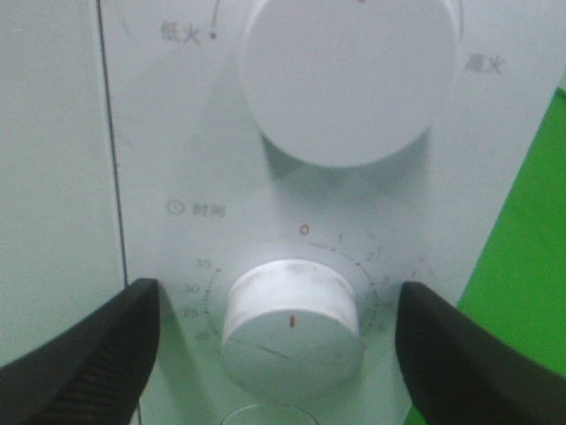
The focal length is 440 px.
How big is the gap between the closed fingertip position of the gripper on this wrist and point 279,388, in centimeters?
2.1

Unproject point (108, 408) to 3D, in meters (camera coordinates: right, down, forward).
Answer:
(-0.033, 0.040, 0.085)

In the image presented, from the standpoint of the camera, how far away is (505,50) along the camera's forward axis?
0.296 ft

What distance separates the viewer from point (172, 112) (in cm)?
9.8

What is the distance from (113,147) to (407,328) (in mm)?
84

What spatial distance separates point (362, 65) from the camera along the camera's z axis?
75mm

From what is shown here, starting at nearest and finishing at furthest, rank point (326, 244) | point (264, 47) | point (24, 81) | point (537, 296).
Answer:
point (264, 47), point (24, 81), point (326, 244), point (537, 296)

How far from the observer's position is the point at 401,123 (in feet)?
0.266

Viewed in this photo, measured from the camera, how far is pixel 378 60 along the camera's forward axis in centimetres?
7.5

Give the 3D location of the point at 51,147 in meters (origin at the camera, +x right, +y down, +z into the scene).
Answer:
(-0.053, -0.011, 0.103)

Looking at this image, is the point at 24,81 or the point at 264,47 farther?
the point at 24,81

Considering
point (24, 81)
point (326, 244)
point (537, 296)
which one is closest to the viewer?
point (24, 81)

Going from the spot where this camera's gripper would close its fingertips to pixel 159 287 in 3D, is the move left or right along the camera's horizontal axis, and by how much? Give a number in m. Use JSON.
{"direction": "left", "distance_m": 0.035}

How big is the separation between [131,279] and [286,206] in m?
0.050

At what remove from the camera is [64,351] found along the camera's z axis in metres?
0.077

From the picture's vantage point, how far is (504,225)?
391mm

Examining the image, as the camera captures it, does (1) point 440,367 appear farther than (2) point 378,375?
No

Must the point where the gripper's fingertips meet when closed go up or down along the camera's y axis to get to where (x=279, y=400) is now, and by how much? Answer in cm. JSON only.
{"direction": "down", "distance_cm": 2.6}

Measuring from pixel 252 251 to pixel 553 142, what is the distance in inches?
23.05

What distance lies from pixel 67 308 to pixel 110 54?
7.8 cm

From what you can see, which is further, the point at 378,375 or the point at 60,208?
the point at 378,375

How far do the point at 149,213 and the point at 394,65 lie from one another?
0.069m

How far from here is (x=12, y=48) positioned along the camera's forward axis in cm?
9.1

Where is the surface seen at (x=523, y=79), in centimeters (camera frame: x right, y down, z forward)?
(5.0, -2.4, 9.4)

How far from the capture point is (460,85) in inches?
3.69

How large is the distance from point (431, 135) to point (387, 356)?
0.245 feet

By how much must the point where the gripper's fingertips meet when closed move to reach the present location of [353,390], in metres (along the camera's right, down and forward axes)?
(0.023, 0.033, 0.027)
